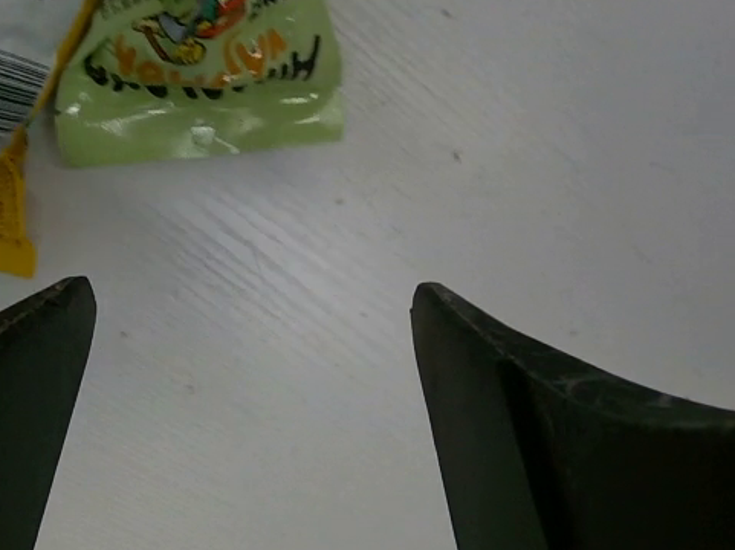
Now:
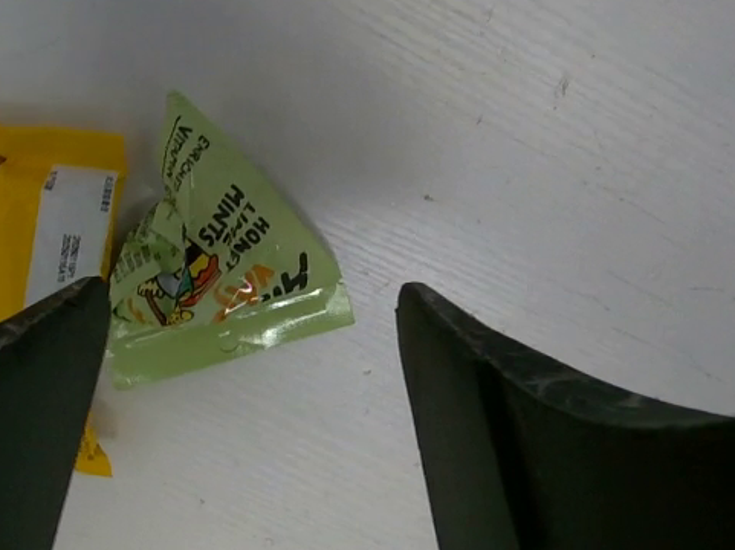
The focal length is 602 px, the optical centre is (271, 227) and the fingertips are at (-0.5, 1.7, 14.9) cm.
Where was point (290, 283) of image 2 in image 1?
[297, 65]
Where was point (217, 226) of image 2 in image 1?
out of view
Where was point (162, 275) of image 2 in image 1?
[165, 16]
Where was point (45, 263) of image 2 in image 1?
out of view
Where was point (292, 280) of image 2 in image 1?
[301, 63]
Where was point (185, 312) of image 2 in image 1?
[197, 46]
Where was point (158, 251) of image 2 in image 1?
out of view
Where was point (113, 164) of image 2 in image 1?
out of view
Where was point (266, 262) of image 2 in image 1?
[282, 30]
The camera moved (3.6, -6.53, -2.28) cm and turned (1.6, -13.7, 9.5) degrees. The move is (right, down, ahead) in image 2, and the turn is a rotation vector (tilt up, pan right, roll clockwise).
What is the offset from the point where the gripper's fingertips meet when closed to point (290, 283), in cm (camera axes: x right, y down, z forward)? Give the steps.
Match in image 1: (297, 65)
Lens distortion: small
Corrected for the turn = (297, 65) rotated by (-1.6, 13.7, -9.5) degrees = (417, 63)
Parallax in y = 63 - 283 = -220 px
Pixels from centre = 63 - 227 = -164 px
Depth = (focal length · move down - pixels from centre · move ahead) / parallax = (602 · (-6.53) - (-164) · (-2.28)) / (-220) = (-3931.06 - 373.92) / (-220) = -4304.98 / (-220) = 19.6 cm
Right of the camera = (x - centre x) · depth / focal length = (290 - 271) · 19.6 / 602 = 0.6 cm
Down from the camera = (y - centre y) · depth / focal length = (283 - 227) · 19.6 / 602 = 1.8 cm
Offset = (right, down, depth) - fingertips = (0.6, 1.8, 19.6) - (-0.5, 1.7, 14.9) = (1.1, 0.1, 4.7) cm
Would the fingertips close on that exact spot? no
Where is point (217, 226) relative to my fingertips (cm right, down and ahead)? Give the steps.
Match in image 1: out of view, so can't triangulate
Depth ≈ 18.1 cm
Right of the camera = (x - centre x) · depth / focal length = (217 - 271) · 18.1 / 602 = -1.6 cm
Down from the camera = (y - centre y) · depth / focal length = (226 - 227) · 18.1 / 602 = 0.0 cm
Offset = (right, down, depth) - fingertips = (-1.6, 0.0, 18.1) - (-0.5, 1.7, 14.9) = (-1.1, -1.7, 3.2) cm
Would the fingertips close on that exact spot? no
